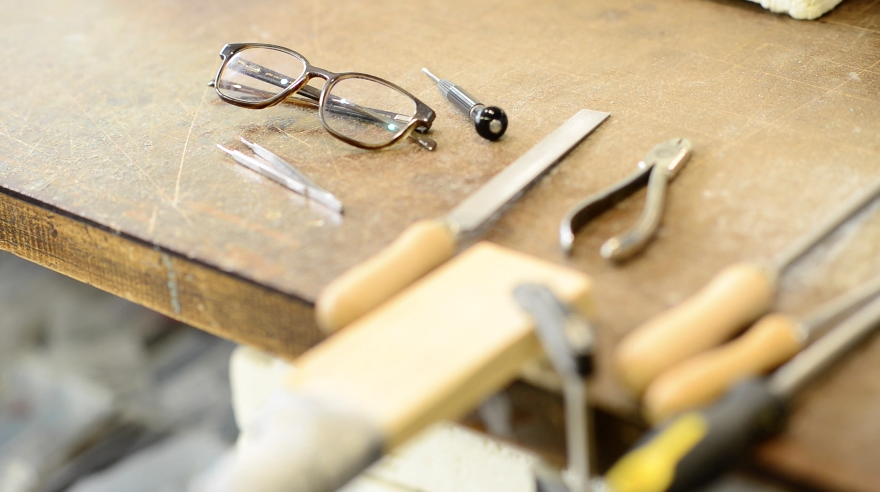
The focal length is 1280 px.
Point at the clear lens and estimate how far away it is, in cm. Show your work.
Location: (367, 110)
Edge pixels: (324, 104), (412, 117)
Size in pixels = √((412 - 324)² + (117 - 104)²) = 89 px
Actual size ≈ 5.7 cm
Depth = focal length · actual size / size in pixels = 1280 · 5.7 / 89 = 82.0 cm
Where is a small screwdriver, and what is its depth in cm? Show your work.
Location: (473, 109)
Edge pixels: (421, 69), (503, 133)
Size in pixels = √((503 - 421)² + (133 - 69)²) = 104 px
Actual size ≈ 6.3 cm
Depth = focal length · actual size / size in pixels = 1280 · 6.3 / 104 = 77.5 cm
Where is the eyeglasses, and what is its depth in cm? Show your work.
Location: (334, 101)
Edge pixels: (222, 64), (429, 128)
Size in pixels = √((429 - 222)² + (128 - 64)²) = 217 px
Actual size ≈ 14.2 cm
Depth = focal length · actual size / size in pixels = 1280 · 14.2 / 217 = 83.8 cm
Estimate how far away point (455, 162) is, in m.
0.761
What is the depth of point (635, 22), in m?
0.944
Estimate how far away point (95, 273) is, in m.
0.752
